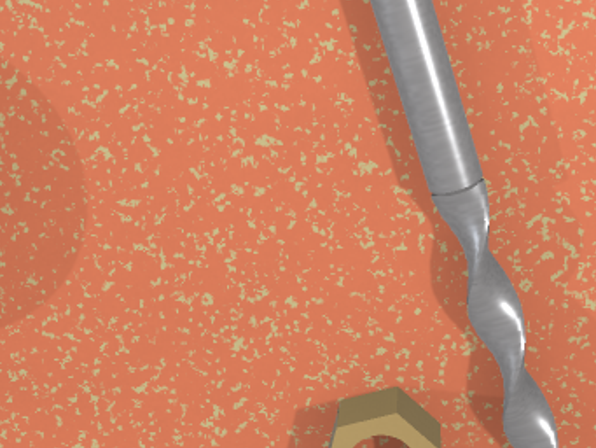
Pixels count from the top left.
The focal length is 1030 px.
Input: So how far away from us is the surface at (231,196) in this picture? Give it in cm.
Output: 18.1cm
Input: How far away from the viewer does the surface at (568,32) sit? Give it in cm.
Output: 16.5cm
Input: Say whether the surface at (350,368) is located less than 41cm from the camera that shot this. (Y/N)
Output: Y
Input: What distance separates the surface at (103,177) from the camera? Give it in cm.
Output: 18.2cm
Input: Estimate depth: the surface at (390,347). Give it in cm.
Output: 18.7cm
